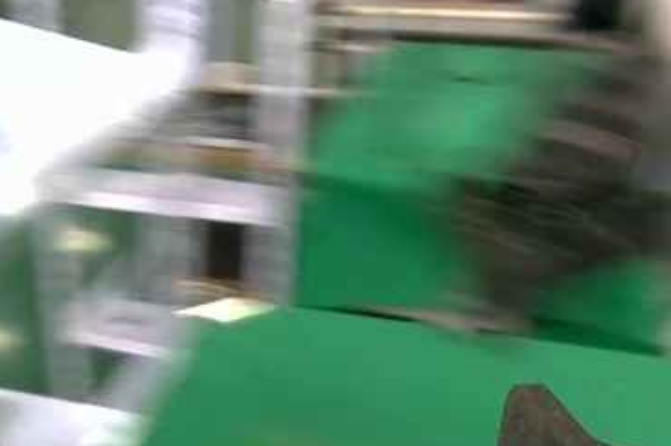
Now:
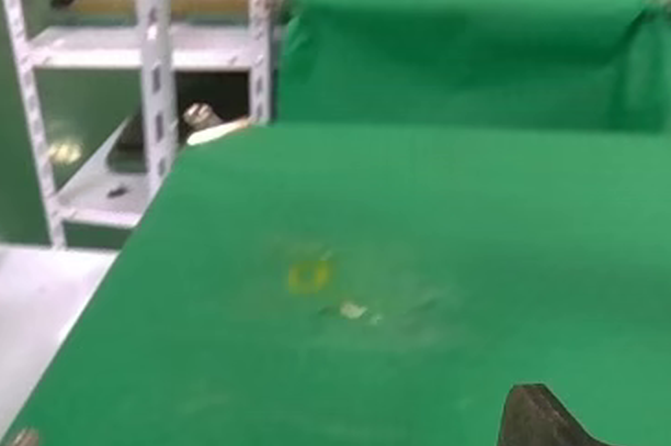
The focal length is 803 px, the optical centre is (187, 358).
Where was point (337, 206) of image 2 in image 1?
[332, 401]
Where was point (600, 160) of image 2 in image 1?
[576, 374]
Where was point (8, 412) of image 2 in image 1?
out of view
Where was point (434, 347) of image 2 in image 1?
out of view
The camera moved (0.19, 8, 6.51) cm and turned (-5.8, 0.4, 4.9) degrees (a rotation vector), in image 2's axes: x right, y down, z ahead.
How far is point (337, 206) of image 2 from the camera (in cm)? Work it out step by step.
In image 1: (332, 401)
Lens distortion: small
Corrected for the turn = (332, 401) rotated by (5.8, -0.4, -4.9) degrees = (326, 307)
Shift in y = 307 - 206 = 101 px
Pixels from centre = 307 - 358 = -51 px
Depth = (focal length · move down - pixels from centre · move ahead) / shift = (803 · 8 - (-51) · 6.51) / 101 = (6424 - (-332.01)) / 101 = 6756.01 / 101 = 66.9 cm
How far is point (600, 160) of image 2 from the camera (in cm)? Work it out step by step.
In image 1: (576, 374)
Lens distortion: small
Corrected for the turn = (576, 374) rotated by (5.8, -0.4, -4.9) degrees = (568, 260)
Shift in y = 260 - 160 = 100 px
Pixels from centre = 260 - 358 = -98 px
Depth = (focal length · move down - pixels from centre · move ahead) / shift = (803 · 8 - (-98) · 6.51) / 100 = (6424 - (-637.98)) / 100 = 7061.98 / 100 = 70.6 cm
